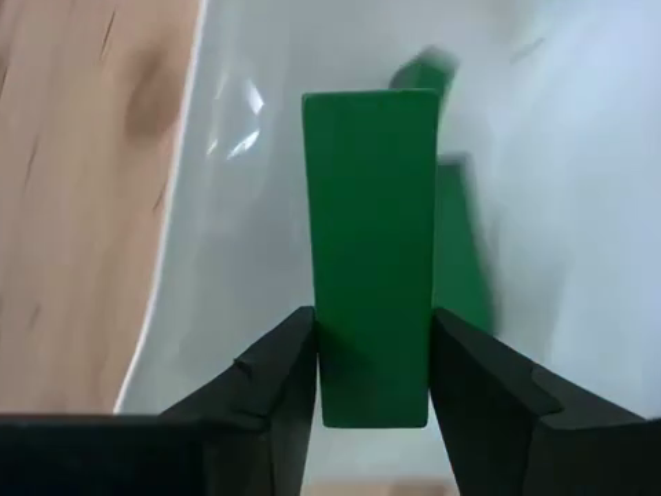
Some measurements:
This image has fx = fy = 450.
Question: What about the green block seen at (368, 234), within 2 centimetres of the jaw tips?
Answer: No

